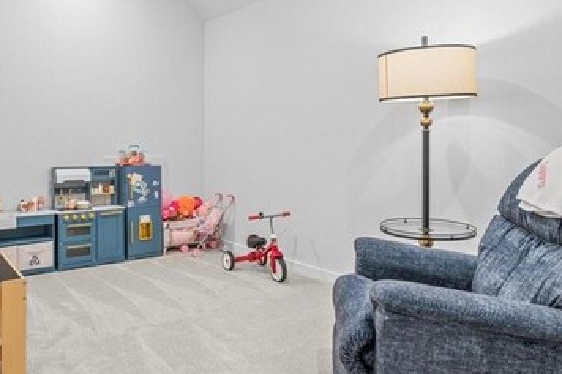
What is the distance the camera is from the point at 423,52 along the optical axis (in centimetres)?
260

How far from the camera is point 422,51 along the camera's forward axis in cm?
261

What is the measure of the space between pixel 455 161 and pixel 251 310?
5.41 ft

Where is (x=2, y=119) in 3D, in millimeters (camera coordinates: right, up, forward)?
(-2515, 611, 4071)

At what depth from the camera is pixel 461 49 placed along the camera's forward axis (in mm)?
2607

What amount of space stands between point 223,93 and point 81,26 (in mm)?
1597

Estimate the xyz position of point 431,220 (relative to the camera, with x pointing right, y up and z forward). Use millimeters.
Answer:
(966, -208, 3247)

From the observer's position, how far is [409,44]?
3410 mm

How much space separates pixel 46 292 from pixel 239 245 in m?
1.98

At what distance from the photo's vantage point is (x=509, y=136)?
2.91m

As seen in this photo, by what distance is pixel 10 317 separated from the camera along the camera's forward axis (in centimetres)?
207

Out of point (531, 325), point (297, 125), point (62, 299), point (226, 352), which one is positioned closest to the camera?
point (531, 325)

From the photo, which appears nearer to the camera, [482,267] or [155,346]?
[482,267]

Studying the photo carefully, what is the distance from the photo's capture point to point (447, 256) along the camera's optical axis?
236cm

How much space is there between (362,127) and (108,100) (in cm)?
260

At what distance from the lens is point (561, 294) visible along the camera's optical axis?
166 cm

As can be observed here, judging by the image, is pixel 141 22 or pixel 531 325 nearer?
pixel 531 325

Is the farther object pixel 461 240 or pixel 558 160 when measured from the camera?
pixel 461 240

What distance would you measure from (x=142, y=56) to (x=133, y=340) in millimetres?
3218

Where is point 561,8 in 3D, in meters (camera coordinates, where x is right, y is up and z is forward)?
(1.49, 0.96, 2.68)

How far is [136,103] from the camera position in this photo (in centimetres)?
491

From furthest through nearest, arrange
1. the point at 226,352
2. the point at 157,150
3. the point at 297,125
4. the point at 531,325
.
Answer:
1. the point at 157,150
2. the point at 297,125
3. the point at 226,352
4. the point at 531,325

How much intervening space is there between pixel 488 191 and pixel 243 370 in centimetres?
179
